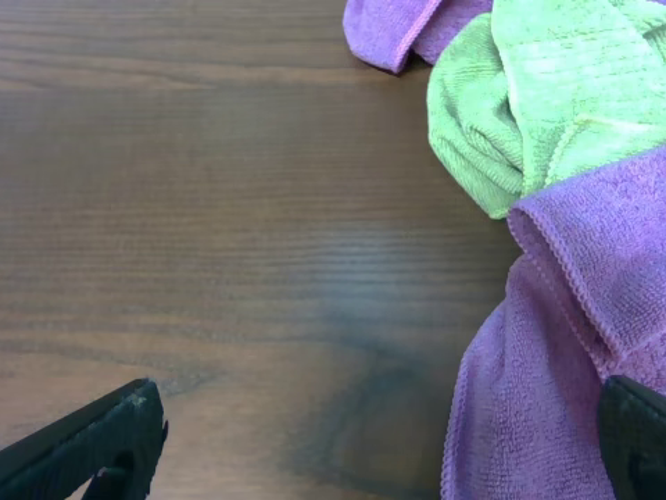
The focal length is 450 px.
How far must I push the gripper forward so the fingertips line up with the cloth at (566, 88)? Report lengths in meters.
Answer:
Roughly 0.156 m ahead of the tips.
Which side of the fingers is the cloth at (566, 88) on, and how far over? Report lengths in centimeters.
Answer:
My estimate is 9.2 cm right.
